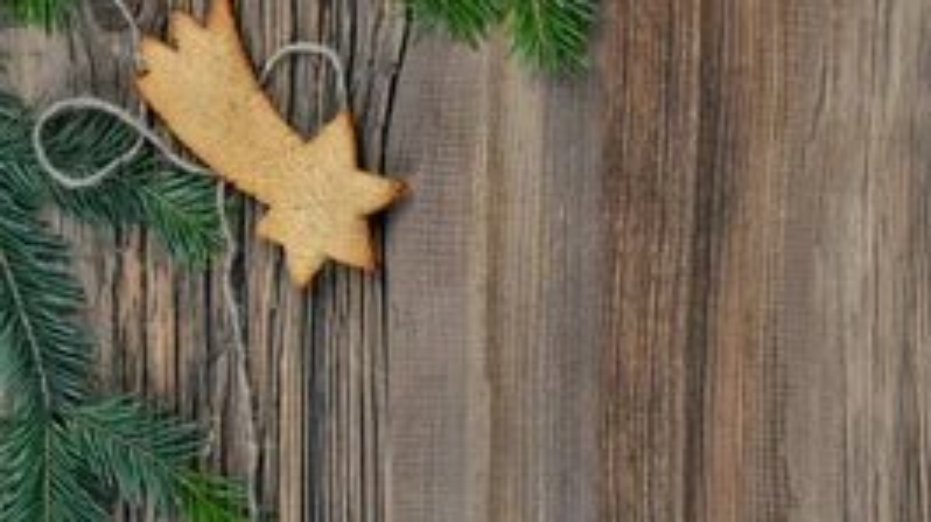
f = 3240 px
point-to-point distance the spot at (803, 103)–the comet-shaped cookie at (264, 145): 0.17 m
the comet-shaped cookie at (264, 145) camera range: 0.99 m
the spot at (442, 253) / the spot at (376, 432) distance: 0.06 m
depth at the spot at (376, 432): 1.01 m
